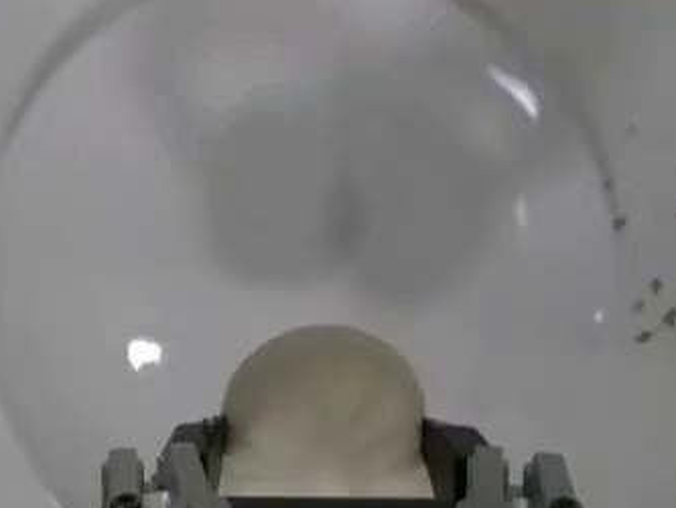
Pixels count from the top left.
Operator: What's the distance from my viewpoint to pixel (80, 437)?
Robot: I'd say 32.5 cm.
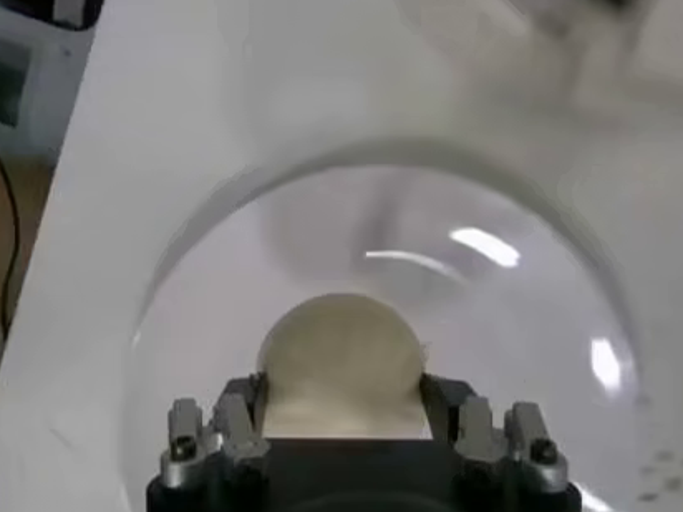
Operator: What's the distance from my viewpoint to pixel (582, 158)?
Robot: I'd say 35.0 cm.
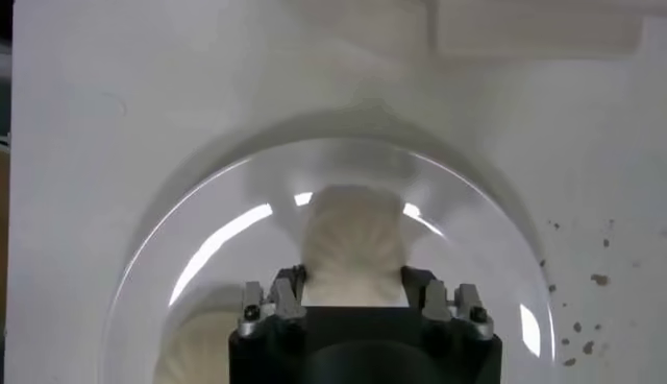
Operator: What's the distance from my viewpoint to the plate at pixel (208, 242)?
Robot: I'd say 23.0 cm.
